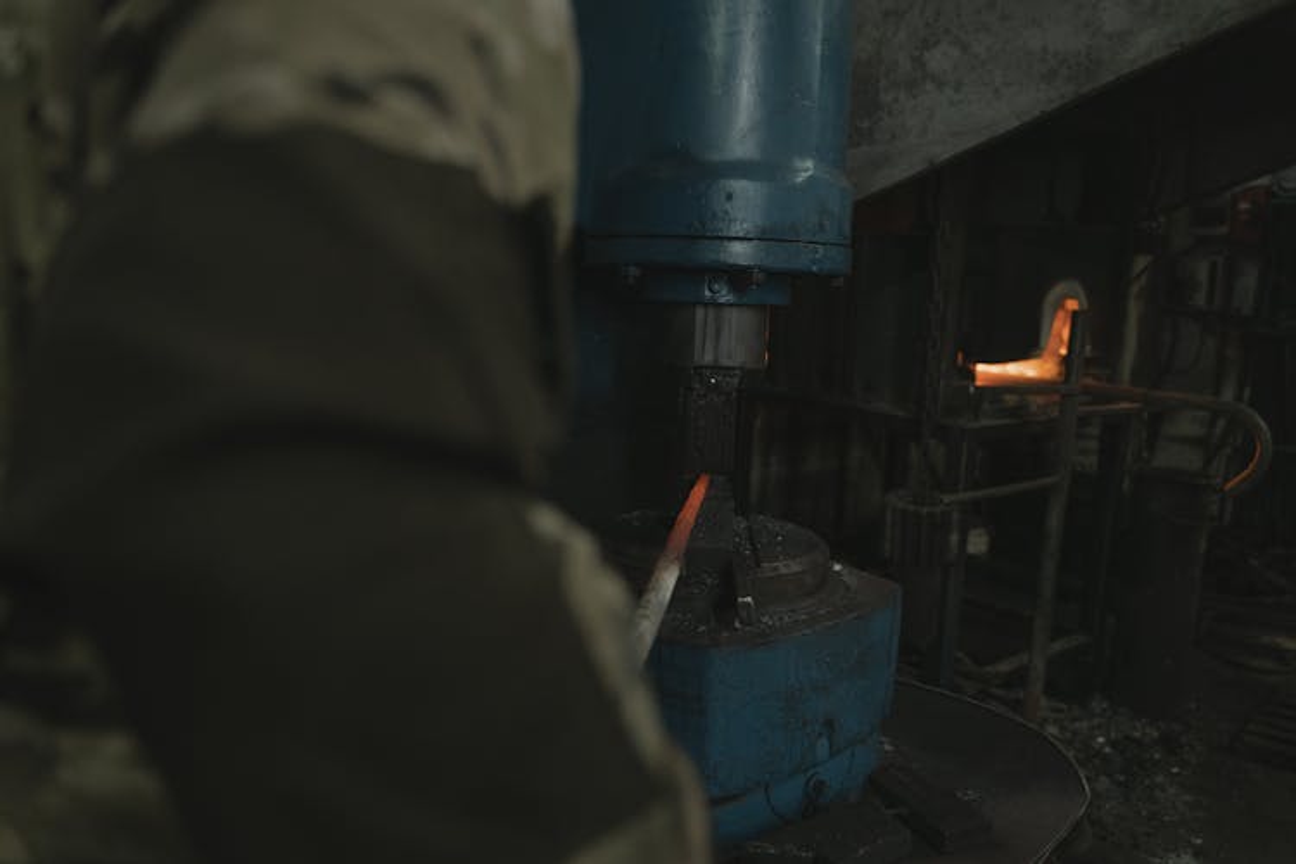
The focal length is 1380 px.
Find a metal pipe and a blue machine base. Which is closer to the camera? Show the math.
Metal pipe: at (1056, 524), depth ≈ 419.5 cm
Blue machine base: at (783, 704), depth ≈ 259.7 cm
Comparison: 259.7 < 419.5
Closer: blue machine base
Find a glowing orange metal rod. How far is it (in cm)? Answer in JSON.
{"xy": [666, 572], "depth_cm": 237.8}
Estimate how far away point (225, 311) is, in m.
1.328
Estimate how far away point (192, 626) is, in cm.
132.1
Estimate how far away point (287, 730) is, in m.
1.328
